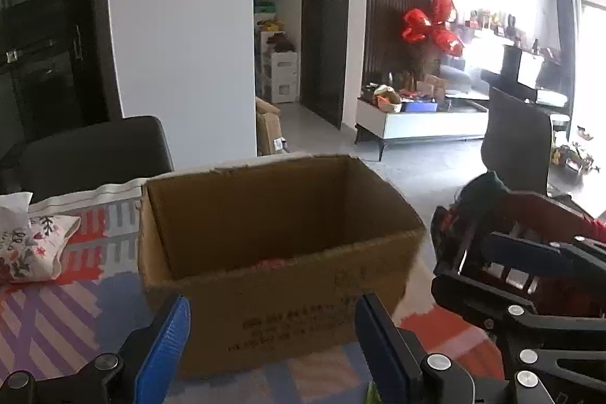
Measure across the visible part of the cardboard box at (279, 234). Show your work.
Actual size ~ 19.8 cm
Endpoints: (268, 163), (298, 355)
Apparent size = sqrt((298 - 268)**2 + (355 - 163)**2) = 194 px
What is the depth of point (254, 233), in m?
0.377
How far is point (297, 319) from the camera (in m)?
0.262
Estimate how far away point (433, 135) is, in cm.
234.5
